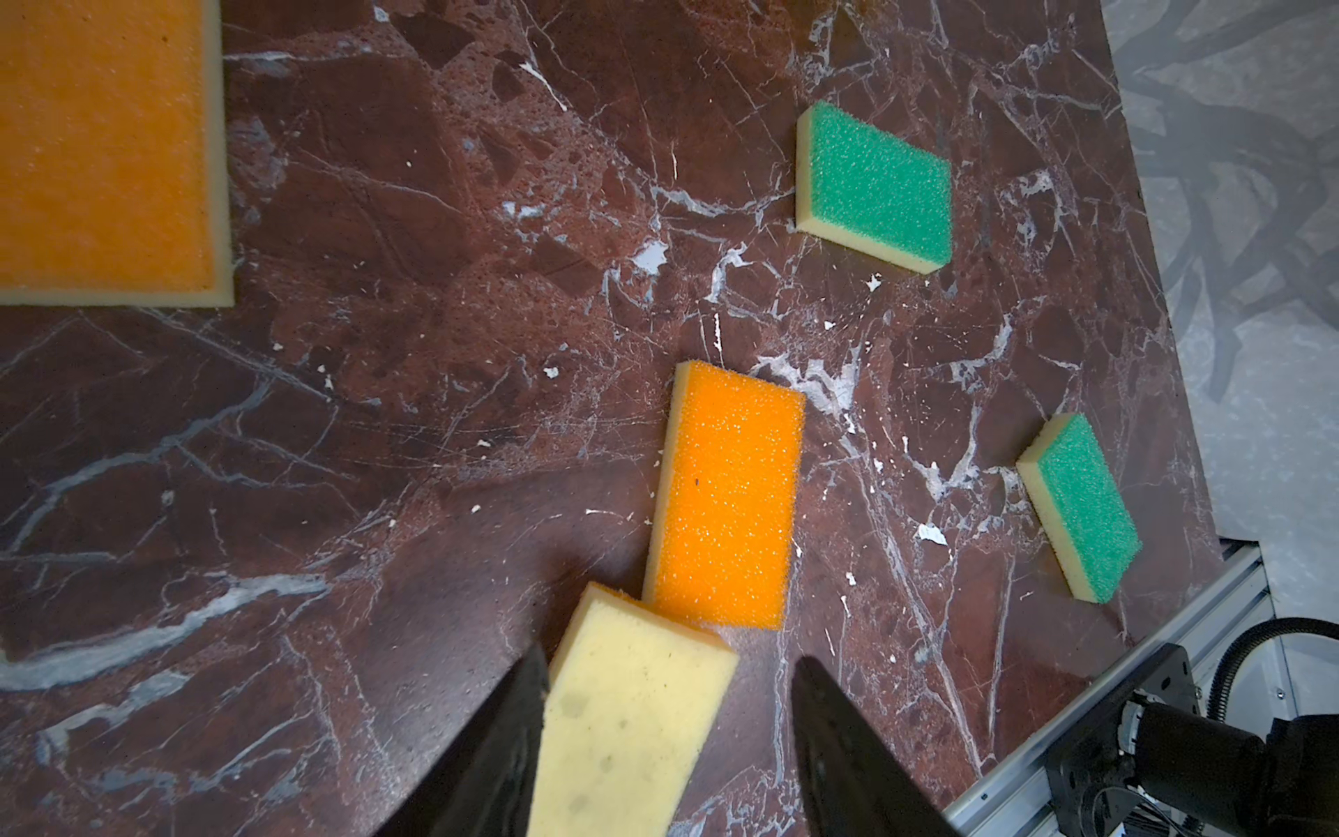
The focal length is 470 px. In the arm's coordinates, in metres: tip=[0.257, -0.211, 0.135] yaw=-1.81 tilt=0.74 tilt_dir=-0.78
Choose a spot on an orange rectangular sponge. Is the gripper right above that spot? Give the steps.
Orange rectangular sponge: at (718, 565)
Going straight down, the gripper lands at: (547, 578)
Error right in the image ≈ 0.076 m
Error up in the image ≈ 0.002 m
Image right, in the arm's axes = (cos(yaw), sin(yaw)) = (cos(-1.81), sin(-1.81)) = (-0.237, -0.972)
Image up, in the arm's axes = (-sin(yaw), cos(yaw)) = (0.972, -0.237)
Move = error right · image right + error up · image up = 0.076 · (-0.237, -0.972) + 0.002 · (0.972, -0.237) = (-0.016, -0.074) m
New position = tip + move = (0.257, -0.211) + (-0.016, -0.074) = (0.241, -0.285) m
Distance to move = √((-0.016)² + (-0.074)²) = 0.076 m
Lined up (within 0.02 m)? 0.076 ≥ 0.02, so no
